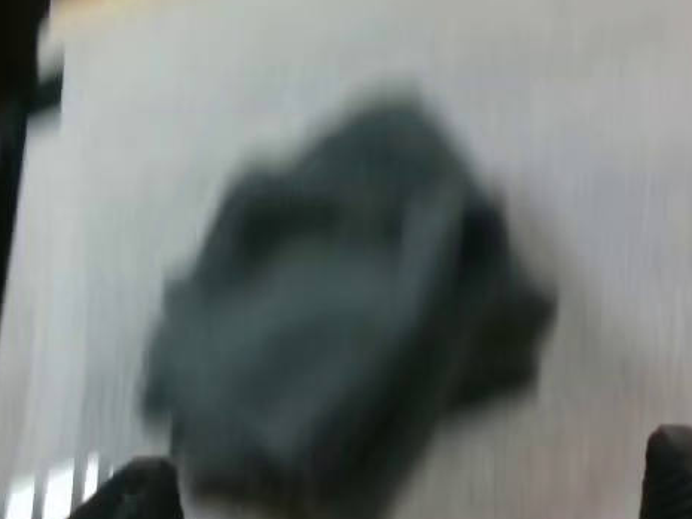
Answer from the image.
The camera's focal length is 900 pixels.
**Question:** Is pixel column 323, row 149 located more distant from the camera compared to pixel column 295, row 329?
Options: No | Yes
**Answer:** Yes

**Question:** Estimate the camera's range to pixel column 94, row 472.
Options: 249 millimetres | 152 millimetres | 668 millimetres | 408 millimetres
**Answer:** 408 millimetres

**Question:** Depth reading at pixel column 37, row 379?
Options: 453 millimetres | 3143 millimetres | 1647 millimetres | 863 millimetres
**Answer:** 453 millimetres

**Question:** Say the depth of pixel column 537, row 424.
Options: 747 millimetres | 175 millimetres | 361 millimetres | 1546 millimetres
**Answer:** 361 millimetres

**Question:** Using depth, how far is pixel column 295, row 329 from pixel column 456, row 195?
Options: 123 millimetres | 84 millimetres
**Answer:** 84 millimetres

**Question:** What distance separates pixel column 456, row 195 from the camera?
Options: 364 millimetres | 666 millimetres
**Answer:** 364 millimetres

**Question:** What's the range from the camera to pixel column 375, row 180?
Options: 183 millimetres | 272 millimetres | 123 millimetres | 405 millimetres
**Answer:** 405 millimetres

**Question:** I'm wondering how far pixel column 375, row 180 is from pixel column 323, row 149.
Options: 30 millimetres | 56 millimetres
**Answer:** 30 millimetres

